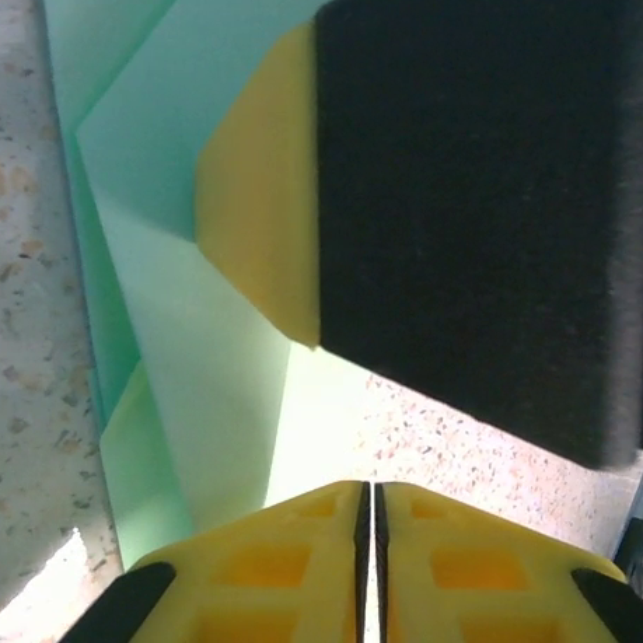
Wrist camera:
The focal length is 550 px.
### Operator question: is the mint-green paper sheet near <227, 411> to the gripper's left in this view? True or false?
true

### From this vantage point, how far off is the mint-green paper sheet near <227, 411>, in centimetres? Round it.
12 centimetres

